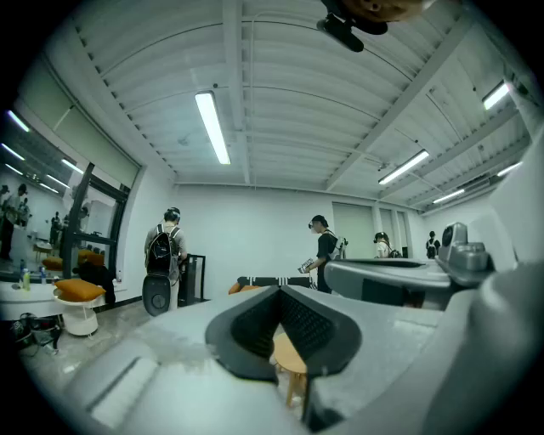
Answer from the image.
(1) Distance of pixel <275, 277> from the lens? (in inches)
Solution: 100.1 inches
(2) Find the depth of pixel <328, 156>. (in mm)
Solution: 2121 millimetres
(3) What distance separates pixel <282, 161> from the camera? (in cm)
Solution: 233.8 centimetres
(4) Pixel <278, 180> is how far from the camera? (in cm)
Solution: 291.7 centimetres
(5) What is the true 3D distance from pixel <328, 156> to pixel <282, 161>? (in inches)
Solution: 34.1 inches
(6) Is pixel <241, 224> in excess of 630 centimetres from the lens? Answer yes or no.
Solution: No
